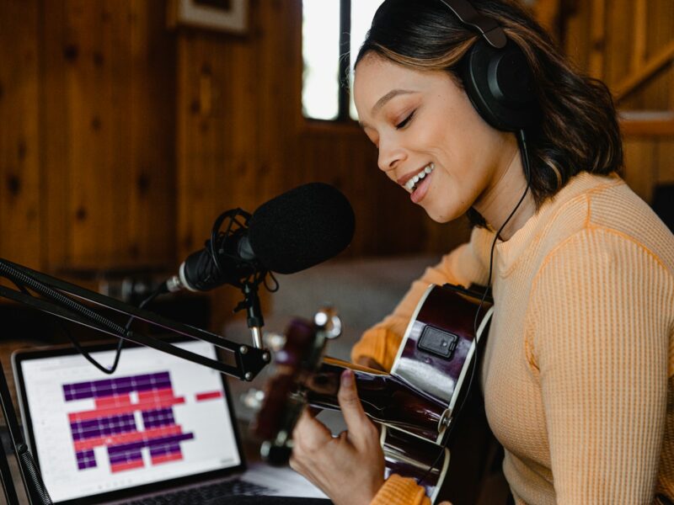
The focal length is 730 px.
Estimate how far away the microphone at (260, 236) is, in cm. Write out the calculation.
Edges: (166, 282), (355, 217)
True size across the view ≈ 22.5 cm
Size in the image = √((355 − 166)² + (282 − 217)²) = 200 px
Depth = focal length × true size ÷ size in the image = 730 × 22.5 ÷ 200 = 82.1 cm
